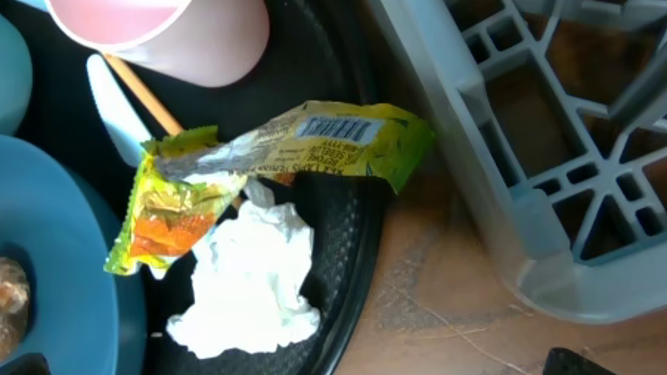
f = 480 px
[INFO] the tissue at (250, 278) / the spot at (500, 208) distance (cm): 11.8
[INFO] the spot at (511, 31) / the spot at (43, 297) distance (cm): 27.8
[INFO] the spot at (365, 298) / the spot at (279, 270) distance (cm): 3.9
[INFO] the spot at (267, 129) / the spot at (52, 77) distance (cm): 17.8
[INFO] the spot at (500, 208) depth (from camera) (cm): 12.5
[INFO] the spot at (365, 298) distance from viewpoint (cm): 20.9
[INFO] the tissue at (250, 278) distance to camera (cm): 20.6
